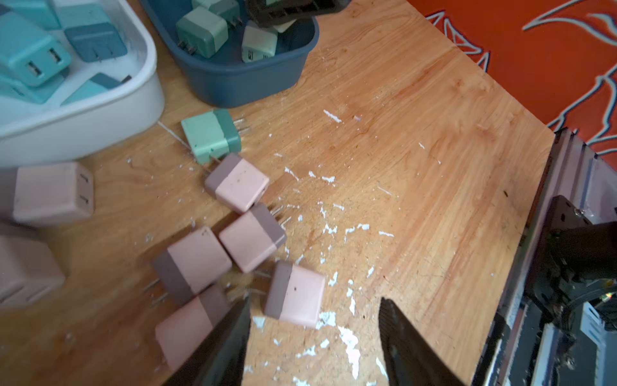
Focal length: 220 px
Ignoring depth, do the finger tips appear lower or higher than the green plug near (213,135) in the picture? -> lower
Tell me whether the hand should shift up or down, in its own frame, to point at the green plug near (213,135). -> up
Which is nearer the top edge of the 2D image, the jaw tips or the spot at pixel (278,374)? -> the jaw tips
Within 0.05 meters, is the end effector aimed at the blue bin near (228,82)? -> no
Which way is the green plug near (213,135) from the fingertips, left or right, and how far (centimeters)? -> left 9.5 centimeters
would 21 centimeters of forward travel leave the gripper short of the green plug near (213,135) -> no
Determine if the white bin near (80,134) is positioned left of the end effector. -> yes
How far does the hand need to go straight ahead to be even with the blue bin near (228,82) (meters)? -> 0.169 meters
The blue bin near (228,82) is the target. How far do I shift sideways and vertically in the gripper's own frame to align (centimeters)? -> left 8.1 centimeters / up 7.8 centimeters
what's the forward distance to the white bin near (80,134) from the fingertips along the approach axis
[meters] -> 0.105 meters
